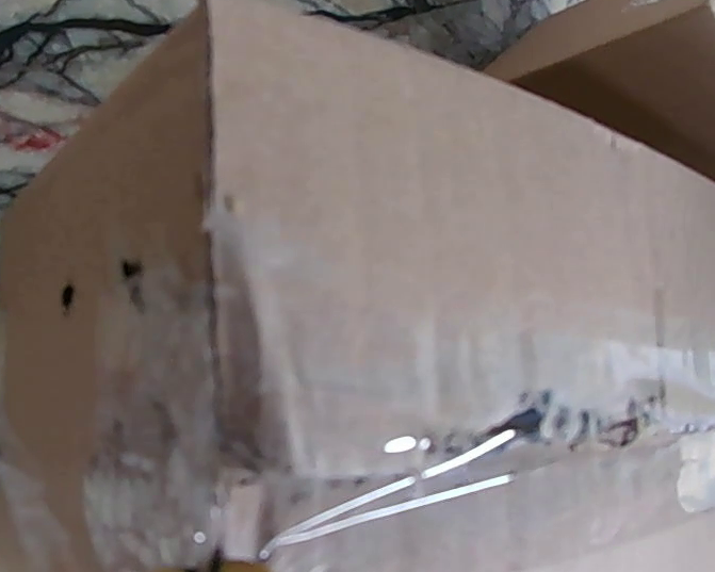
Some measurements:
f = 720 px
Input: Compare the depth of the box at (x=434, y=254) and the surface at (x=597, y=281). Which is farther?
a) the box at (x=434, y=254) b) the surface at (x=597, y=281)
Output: b) the surface at (x=597, y=281)
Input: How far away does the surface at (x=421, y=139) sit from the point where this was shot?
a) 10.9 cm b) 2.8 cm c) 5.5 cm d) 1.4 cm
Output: a) 10.9 cm
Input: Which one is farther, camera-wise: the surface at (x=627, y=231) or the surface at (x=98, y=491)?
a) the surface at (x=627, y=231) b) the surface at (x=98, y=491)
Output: a) the surface at (x=627, y=231)
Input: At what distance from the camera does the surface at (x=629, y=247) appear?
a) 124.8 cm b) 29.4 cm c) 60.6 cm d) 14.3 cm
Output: d) 14.3 cm
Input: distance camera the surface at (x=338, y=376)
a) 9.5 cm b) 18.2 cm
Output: a) 9.5 cm
